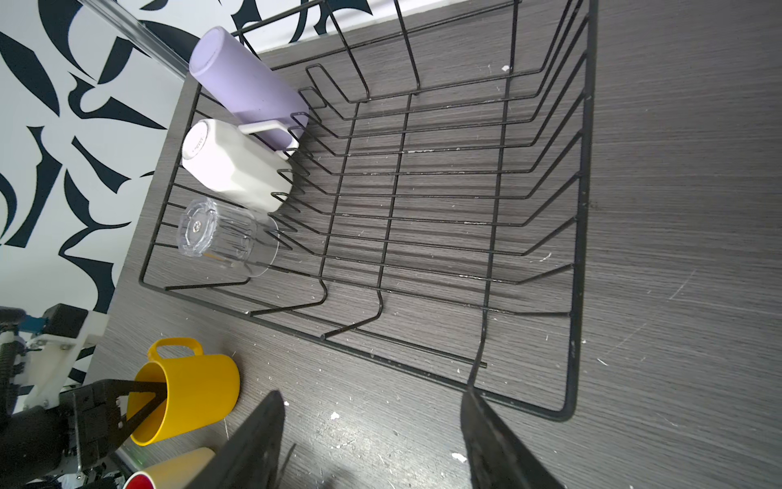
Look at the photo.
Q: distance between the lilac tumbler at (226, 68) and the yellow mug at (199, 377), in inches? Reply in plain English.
Somewhere around 13.0 inches.
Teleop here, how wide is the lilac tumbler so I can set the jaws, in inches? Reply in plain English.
2.7 inches, roughly.
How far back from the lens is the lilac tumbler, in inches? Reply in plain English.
That's 11.7 inches.
